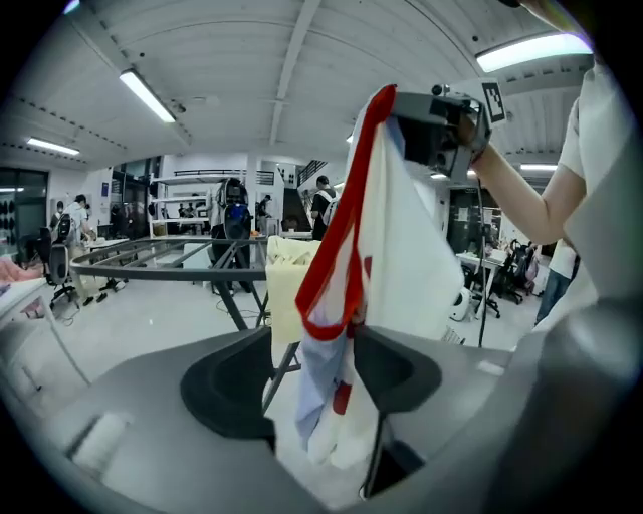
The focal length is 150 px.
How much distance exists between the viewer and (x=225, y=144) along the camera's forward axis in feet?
8.843

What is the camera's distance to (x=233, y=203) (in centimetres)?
152.6

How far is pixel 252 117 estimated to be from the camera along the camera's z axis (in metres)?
2.079

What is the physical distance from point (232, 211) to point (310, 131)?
2462mm

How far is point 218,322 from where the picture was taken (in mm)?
1318

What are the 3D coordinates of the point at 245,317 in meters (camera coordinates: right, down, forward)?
(-0.735, 0.673, 1.437)

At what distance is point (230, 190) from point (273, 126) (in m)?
1.725

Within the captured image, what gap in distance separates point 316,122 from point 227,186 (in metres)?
2.145

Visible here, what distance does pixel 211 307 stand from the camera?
5.029ft

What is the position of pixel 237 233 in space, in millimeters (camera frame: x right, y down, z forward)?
(-893, -233, 1613)

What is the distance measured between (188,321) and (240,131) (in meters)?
3.538

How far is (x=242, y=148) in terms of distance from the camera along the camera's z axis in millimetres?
2838

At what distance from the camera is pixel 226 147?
2.722 m

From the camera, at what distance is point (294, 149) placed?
322.0 cm

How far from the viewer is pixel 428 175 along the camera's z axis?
3.627m

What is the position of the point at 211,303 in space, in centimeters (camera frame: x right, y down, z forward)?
(-129.0, 62.1, 161.0)

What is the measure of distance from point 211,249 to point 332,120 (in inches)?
114.52

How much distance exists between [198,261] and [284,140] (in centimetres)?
315.5
